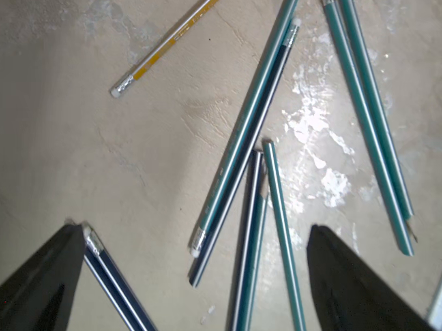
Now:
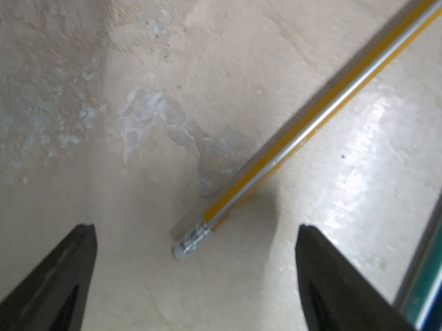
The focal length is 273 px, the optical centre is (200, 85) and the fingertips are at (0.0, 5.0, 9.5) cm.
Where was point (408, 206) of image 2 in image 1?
[243, 67]
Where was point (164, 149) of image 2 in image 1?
[109, 34]
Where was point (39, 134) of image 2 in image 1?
[31, 23]
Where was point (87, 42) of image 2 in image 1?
out of view
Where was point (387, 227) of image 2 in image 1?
[232, 79]
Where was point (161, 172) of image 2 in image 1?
[107, 48]
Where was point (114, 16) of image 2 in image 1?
out of view
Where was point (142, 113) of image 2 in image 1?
[97, 12]
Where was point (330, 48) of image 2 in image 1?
out of view
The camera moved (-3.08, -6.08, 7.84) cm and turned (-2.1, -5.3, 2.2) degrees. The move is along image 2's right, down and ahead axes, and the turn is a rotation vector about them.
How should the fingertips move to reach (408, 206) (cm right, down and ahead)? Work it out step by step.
Match in image 1: (243, 67)
Lens distortion: small
With the camera's turn undone = (243, 67) rotated by (2.1, 5.3, -2.2) degrees = (269, 54)
Shift in y = 54 - 206 = -152 px
Pixels from centre = 54 - 85 = -31 px
Depth = (focal length * move down - pixels from centre * move ahead) / shift = (273 * (-6.08) - (-31) * 7.84) / (-152) = (-1659.84 - (-243.04)) / (-152) = -1416.8 / (-152) = 9.3 cm
Right of the camera: about 7.2 cm
Down from the camera: about 3.9 cm
From the fingertips = (right, down, depth) - fingertips = (7.2, 3.9, 9.3) - (0.0, 5.0, 9.5) = (7.2, -1.1, -0.2) cm
Would closing now pinch that exact spot? no
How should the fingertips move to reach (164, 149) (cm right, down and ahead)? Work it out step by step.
Match in image 1: (109, 34)
Lens distortion: small, but non-square pixels can throw off triangulation
Estimated depth: about 10.7 cm
Right of the camera: about -1.4 cm
Down from the camera: about 2.3 cm
From the fingertips = (right, down, depth) - fingertips = (-1.4, 2.3, 10.7) - (0.0, 5.0, 9.5) = (-1.4, -2.7, 1.2) cm
Would closing now pinch that exact spot? no
